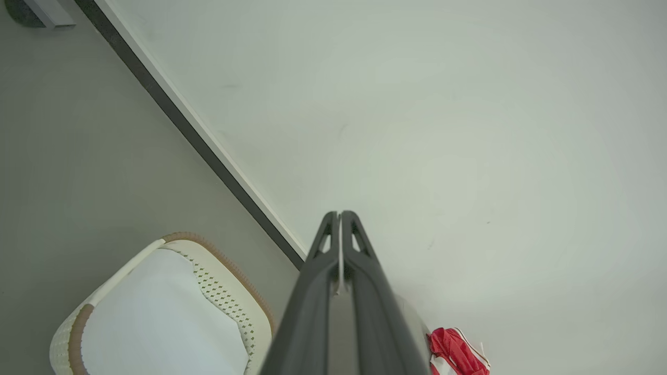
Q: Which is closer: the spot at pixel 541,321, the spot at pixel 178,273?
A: The spot at pixel 178,273
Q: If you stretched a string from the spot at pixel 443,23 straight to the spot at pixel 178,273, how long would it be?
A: Around 65.8 centimeters
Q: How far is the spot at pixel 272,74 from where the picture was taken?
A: Around 54.6 centimeters
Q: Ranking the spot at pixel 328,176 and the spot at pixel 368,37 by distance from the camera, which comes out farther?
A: The spot at pixel 328,176
